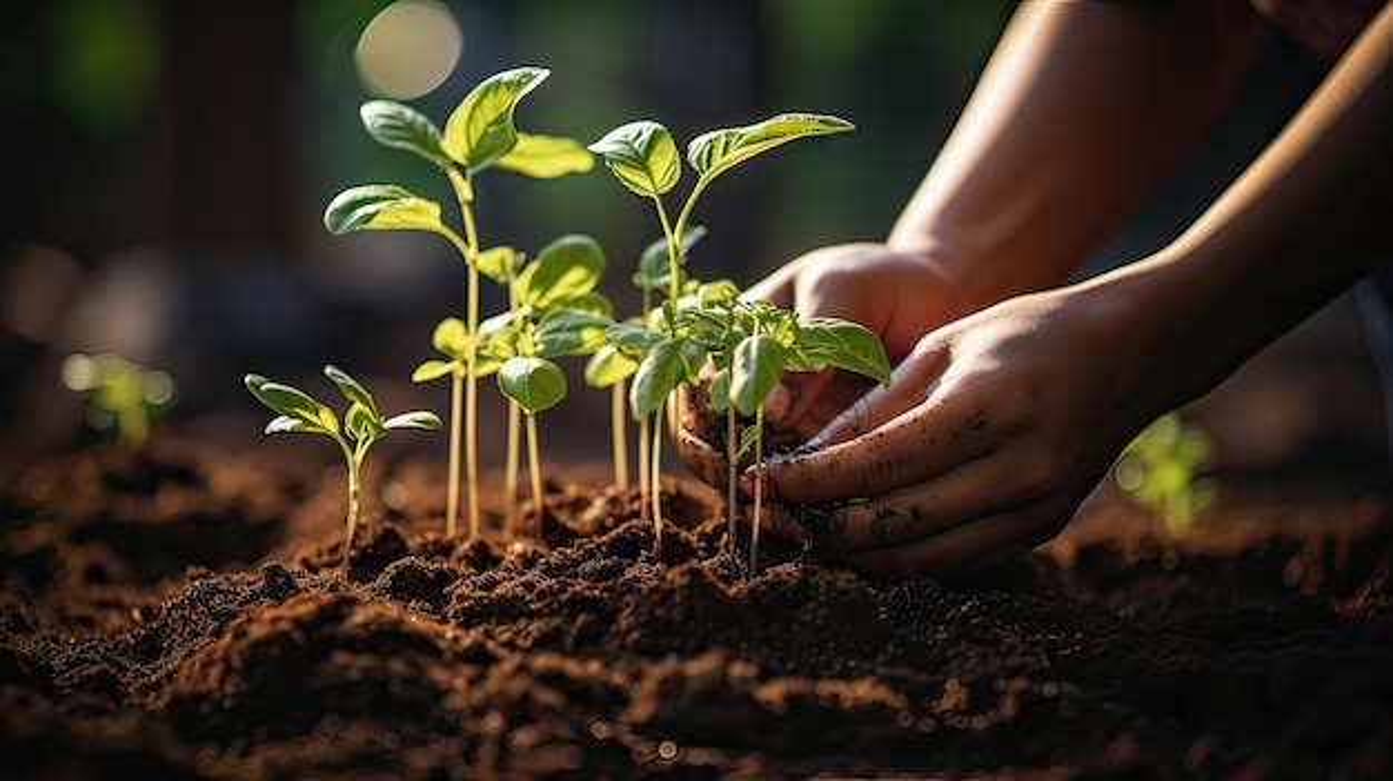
Check whether the small sprout at (408, 210) measures more than 20 cm from side to side.
a: No
b: Yes
a: No
What gripper opening do I need for the thin stem at (470, 361)?
0.4 cm
From this vantage point, how far off is the green leaf at (757, 141)?
a: 73.7 cm
b: 41.7 cm
a: 73.7 cm
Depth estimate for the small sprout at (408, 210), please.
a: 78.8 cm
b: 158.8 cm
a: 78.8 cm
how far away is the thin stem at (470, 361) from the camera in this shot
a: 56.6 cm
b: 83.5 cm
c: 123.2 cm
b: 83.5 cm
Judging from the image, how far is the small sprout at (408, 210) from the green leaf at (757, 141)?
a: 25.4 cm
b: 13.9 cm
b: 13.9 cm
